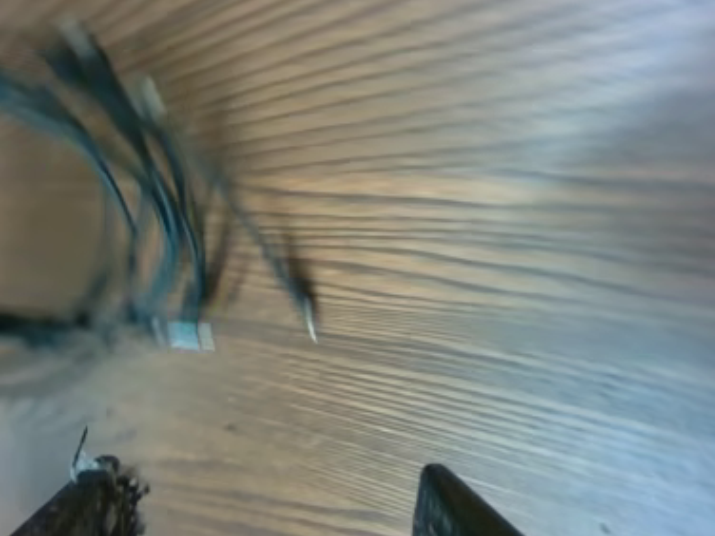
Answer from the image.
<question>Is it the surface at (54, 481) or the surface at (421, 327) that's closer to the camera?</question>
<answer>the surface at (421, 327)</answer>
<question>Is it the surface at (238, 310) or the surface at (309, 95) that's closer to the camera?</question>
<answer>the surface at (309, 95)</answer>
<question>How much distance separates the camera from the surface at (520, 225) (inches)?</question>
<answer>Somewhere near 9.1 in.</answer>
<question>Does the gap between the lens and the surface at (676, 365) exceed 12 in? True or false?</question>
<answer>False.</answer>
<question>How far away does the surface at (461, 94) sit from the point where this was shot (inches)?</question>
<answer>I'd say 9.0 in.</answer>
